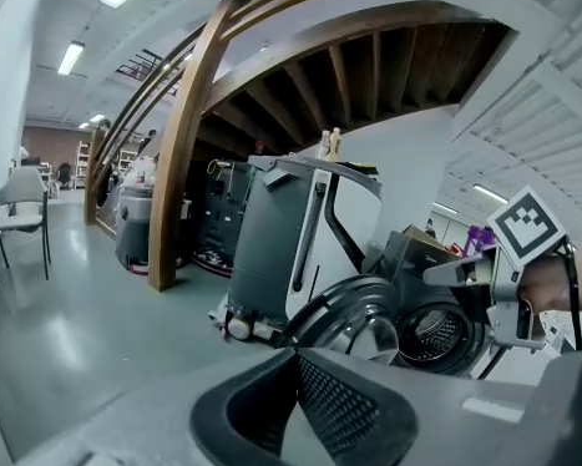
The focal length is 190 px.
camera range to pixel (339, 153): 79.1 inches.
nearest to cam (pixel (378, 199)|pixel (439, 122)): Pixel (378, 199).
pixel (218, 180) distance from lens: 62.9 inches.
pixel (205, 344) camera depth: 34.9 inches.
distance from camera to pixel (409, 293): 25.3 inches.
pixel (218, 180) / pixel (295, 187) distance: 40.5 inches.
